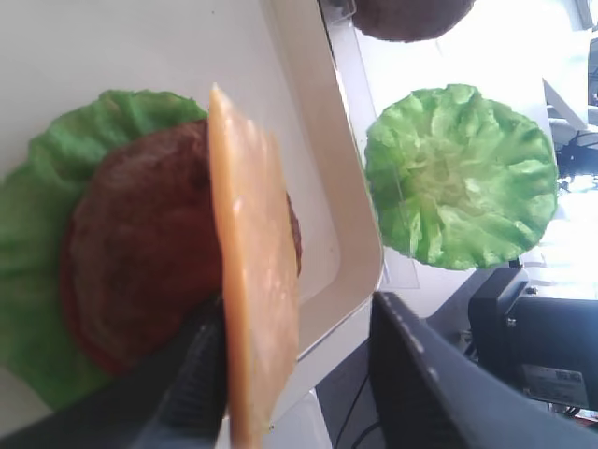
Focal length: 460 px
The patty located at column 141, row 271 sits 140 mm from the camera.
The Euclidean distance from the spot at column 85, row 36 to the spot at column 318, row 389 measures 208 mm.
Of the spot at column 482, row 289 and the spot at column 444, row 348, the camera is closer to the spot at column 444, row 348.
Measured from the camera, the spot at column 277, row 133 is 245 mm away.
